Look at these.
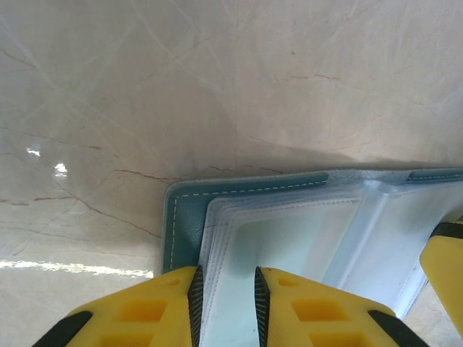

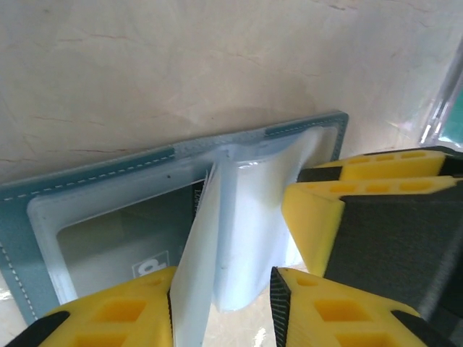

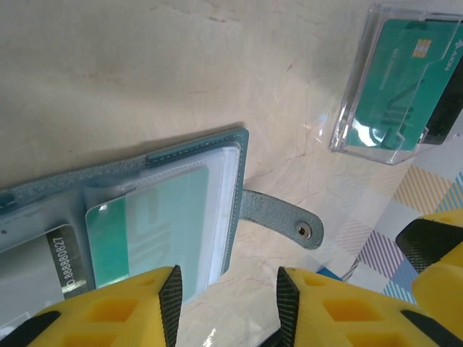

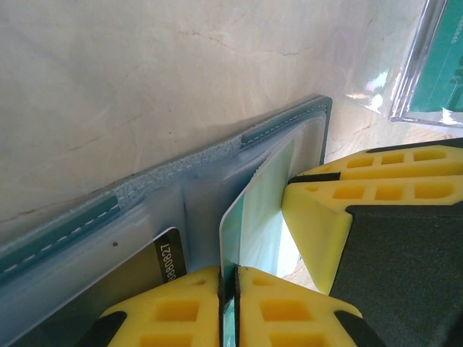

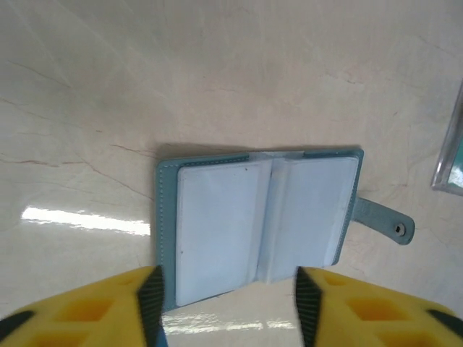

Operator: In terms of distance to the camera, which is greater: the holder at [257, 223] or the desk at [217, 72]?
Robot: The holder.
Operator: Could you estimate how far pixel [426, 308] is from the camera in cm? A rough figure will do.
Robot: About 6 cm.
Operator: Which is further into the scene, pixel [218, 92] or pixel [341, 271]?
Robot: Pixel [341, 271].
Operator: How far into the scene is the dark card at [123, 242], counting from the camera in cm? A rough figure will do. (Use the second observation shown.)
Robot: About 10 cm.
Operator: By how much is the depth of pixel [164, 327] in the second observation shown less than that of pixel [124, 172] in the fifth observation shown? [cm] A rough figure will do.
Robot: 9 cm.
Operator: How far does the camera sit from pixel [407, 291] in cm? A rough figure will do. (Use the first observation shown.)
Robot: About 16 cm.
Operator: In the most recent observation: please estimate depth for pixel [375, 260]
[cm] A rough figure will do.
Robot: About 28 cm.
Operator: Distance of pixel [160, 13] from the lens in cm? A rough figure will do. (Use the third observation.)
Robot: About 9 cm.
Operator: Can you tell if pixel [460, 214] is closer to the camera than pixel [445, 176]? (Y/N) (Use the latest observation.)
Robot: N.
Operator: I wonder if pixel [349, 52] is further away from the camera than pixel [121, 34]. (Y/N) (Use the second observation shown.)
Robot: Y.
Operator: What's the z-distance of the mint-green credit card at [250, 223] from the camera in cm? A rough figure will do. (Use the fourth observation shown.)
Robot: About 10 cm.
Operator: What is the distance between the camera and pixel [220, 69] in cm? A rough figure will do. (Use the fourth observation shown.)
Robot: About 8 cm.
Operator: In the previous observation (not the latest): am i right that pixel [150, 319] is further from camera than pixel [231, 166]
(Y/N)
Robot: N.
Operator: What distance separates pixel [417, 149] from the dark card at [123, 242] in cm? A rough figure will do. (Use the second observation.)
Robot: About 14 cm.
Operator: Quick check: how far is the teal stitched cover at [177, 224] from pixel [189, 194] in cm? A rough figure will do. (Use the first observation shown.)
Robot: About 1 cm.
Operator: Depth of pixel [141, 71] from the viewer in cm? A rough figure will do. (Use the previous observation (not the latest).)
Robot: About 6 cm.
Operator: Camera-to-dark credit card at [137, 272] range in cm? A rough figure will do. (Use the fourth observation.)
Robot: About 7 cm.
